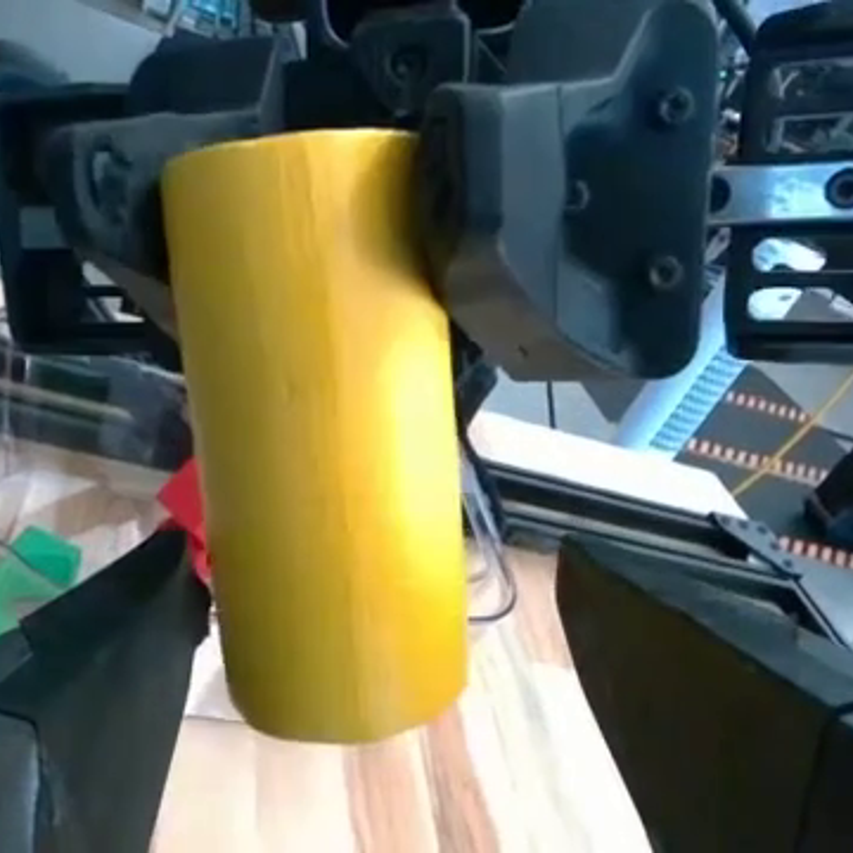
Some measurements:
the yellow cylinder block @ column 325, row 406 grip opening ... 29 millimetres
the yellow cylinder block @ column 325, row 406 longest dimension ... 63 millimetres
